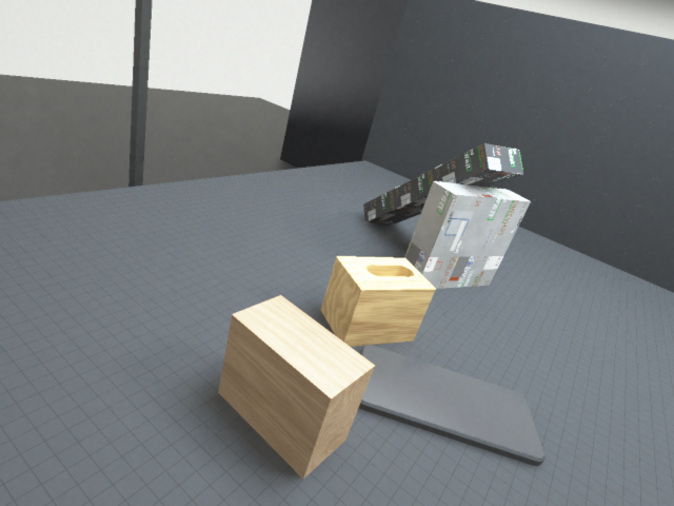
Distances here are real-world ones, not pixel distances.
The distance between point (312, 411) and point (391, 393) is 0.106m.
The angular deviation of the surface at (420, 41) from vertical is 0°.
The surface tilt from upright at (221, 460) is 90°.
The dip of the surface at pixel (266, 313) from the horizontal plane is 0°.
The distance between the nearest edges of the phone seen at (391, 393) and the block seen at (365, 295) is 0.007m.
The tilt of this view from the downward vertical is 64°.
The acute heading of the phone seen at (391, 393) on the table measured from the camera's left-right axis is 10°.
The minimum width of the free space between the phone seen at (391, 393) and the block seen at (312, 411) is 0.028m.
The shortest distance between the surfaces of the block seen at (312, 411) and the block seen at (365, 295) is 0.073m.
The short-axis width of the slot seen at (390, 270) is 0.020m.
